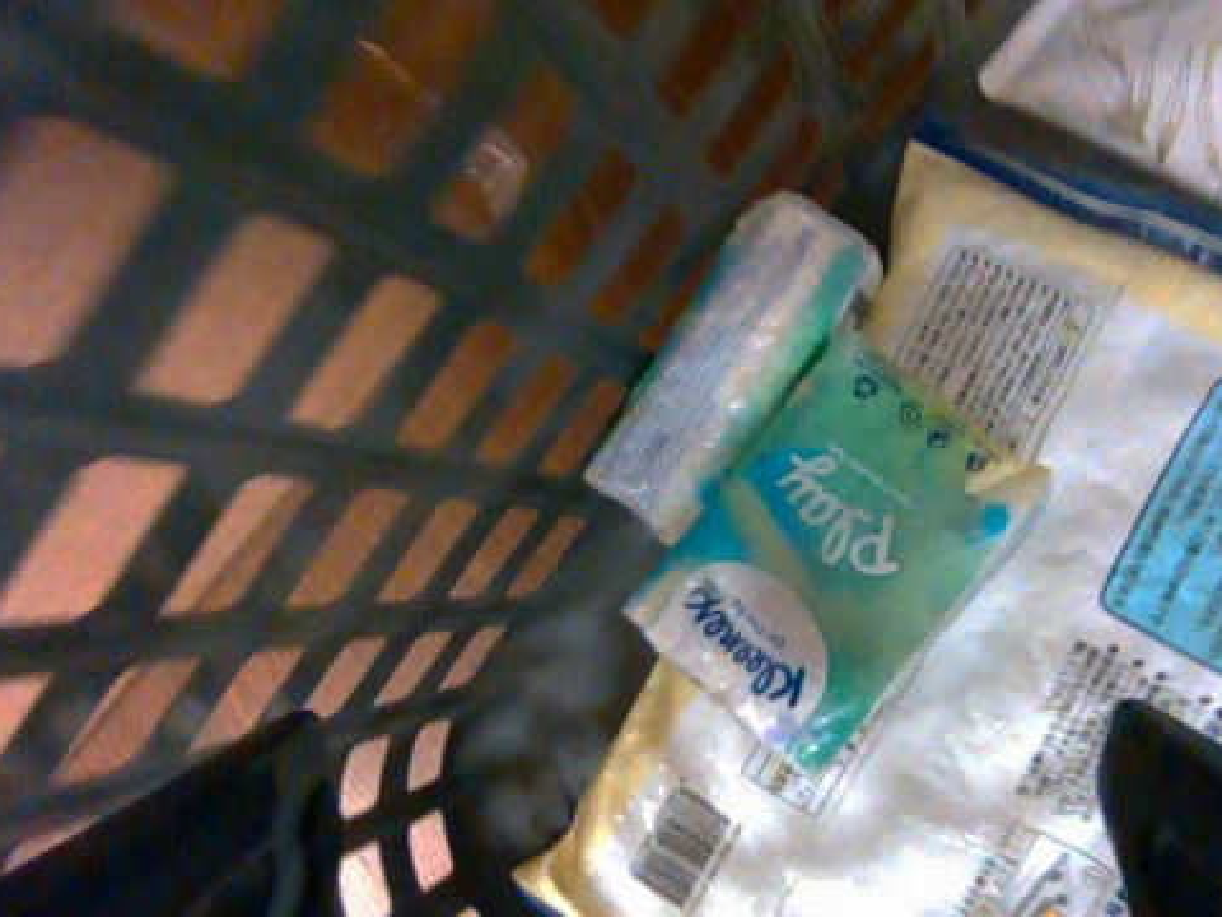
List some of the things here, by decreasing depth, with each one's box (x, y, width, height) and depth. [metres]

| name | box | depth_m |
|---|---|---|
| white plastic package | [586, 191, 295, 352] | 0.169 |
| green tissue packet | [626, 331, 423, 441] | 0.160 |

